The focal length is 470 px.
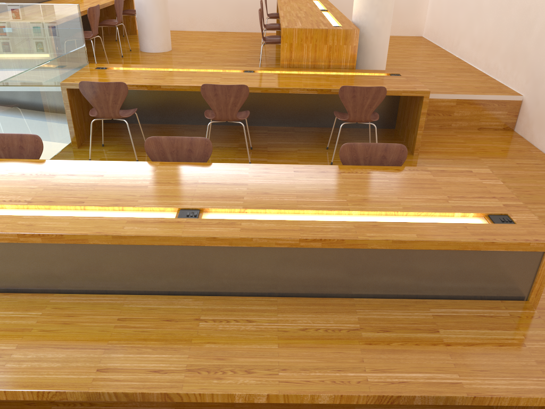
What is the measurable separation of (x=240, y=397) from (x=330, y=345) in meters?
0.41

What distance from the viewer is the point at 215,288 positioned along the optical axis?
2.10 metres

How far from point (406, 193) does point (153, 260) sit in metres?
1.25

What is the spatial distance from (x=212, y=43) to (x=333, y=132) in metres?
3.17

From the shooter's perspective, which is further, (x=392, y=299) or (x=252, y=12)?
(x=252, y=12)

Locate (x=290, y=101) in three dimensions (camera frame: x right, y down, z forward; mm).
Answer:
(183, -1059, 4855)

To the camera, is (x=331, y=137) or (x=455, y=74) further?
(x=455, y=74)

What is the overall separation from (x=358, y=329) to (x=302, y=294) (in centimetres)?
30

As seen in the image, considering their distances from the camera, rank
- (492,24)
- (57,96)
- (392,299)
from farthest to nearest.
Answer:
(492,24), (57,96), (392,299)

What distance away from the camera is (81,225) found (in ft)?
6.61

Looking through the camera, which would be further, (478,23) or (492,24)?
(478,23)

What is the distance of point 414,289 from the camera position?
83.2 inches

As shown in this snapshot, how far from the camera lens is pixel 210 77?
14.1ft

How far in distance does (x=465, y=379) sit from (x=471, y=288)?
50cm

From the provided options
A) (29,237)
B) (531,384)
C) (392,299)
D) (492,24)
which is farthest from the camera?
(492,24)

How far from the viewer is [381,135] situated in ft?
15.8

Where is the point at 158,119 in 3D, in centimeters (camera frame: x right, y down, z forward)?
(-119, -89, 494)

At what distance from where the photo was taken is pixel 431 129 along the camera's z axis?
16.4ft

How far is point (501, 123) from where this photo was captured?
502 cm

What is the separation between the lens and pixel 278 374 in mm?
1730

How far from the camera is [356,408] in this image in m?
2.31

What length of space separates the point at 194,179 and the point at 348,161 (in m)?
0.90

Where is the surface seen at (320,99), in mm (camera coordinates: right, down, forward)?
(489, -1079, 4845)
